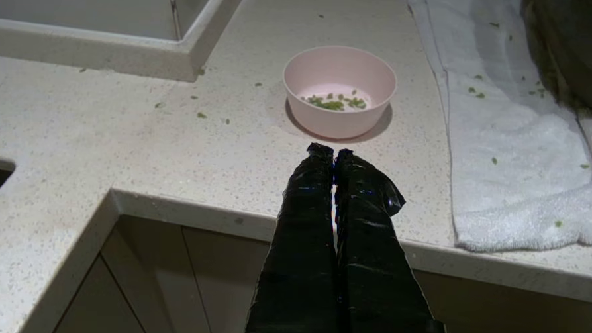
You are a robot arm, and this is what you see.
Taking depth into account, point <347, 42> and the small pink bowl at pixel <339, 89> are 115 millimetres apart.
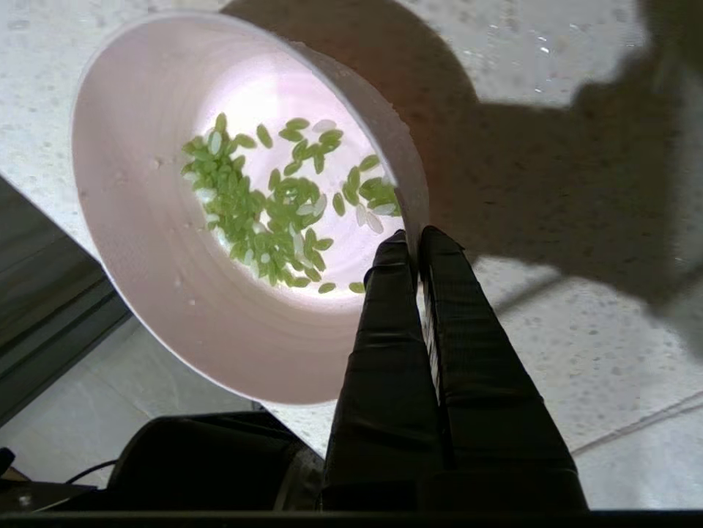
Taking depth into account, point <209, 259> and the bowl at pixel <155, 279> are 22 millimetres apart.
